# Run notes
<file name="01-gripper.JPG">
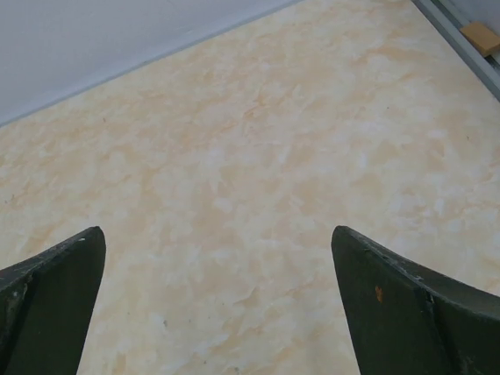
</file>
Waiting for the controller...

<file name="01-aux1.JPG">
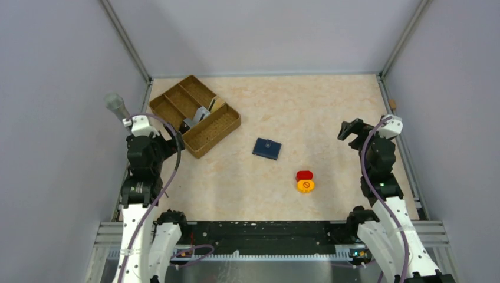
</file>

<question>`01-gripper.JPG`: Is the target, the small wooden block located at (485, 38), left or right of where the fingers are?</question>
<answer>Right.</answer>
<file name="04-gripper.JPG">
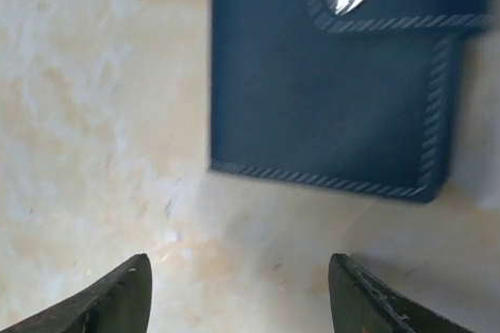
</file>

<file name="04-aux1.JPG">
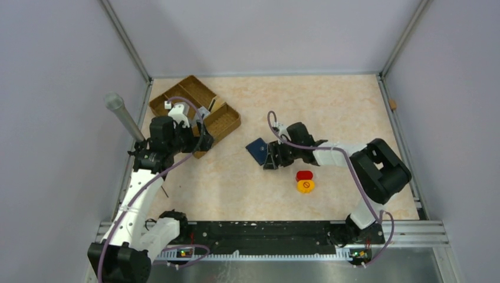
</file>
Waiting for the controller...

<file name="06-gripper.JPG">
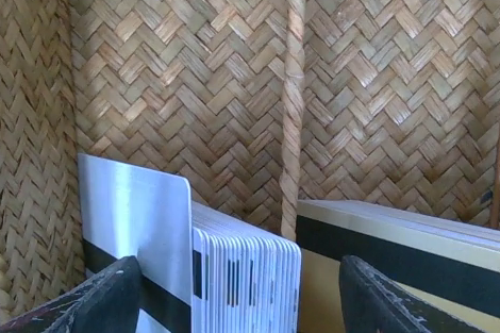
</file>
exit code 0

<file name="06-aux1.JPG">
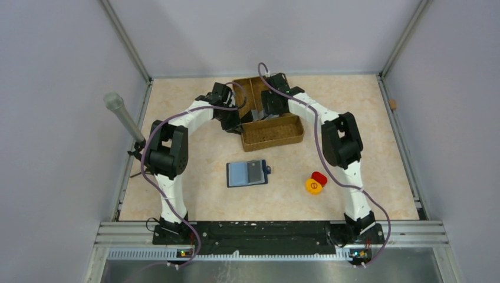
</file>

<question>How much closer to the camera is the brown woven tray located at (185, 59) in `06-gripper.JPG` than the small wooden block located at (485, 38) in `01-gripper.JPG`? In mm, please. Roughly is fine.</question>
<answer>250mm.</answer>
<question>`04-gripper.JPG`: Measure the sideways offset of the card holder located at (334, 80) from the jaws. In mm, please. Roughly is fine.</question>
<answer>26mm right.</answer>
